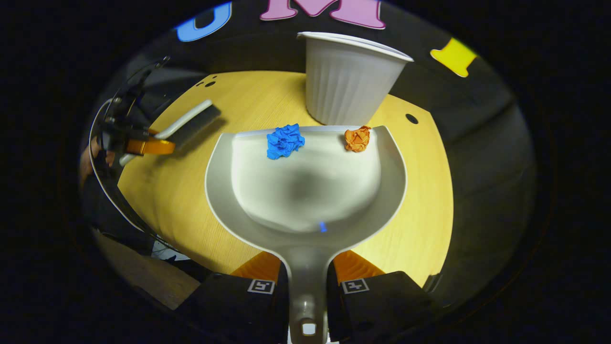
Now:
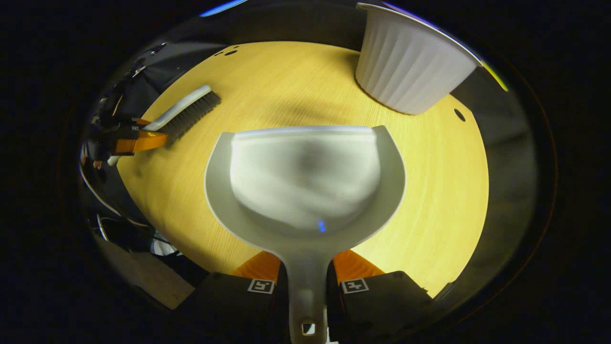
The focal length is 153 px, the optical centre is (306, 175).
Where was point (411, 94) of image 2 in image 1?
[345, 112]
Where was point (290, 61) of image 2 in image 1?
[256, 94]
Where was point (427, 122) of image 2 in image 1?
hidden
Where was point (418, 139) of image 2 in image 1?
hidden
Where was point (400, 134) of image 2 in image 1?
hidden
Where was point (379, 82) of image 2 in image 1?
[319, 107]
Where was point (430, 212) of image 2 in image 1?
hidden
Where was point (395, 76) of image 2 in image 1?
[328, 100]
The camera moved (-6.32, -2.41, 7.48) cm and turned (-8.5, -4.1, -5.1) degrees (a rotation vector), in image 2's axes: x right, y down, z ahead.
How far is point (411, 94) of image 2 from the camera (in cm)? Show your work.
Same point in image 1: (345, 112)
Lens distortion: too large to triangulate
Estimated depth: about 17.7 cm
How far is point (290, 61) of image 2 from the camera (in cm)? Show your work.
Same point in image 1: (256, 94)
Lens distortion: too large to triangulate
Estimated depth: about 31.1 cm
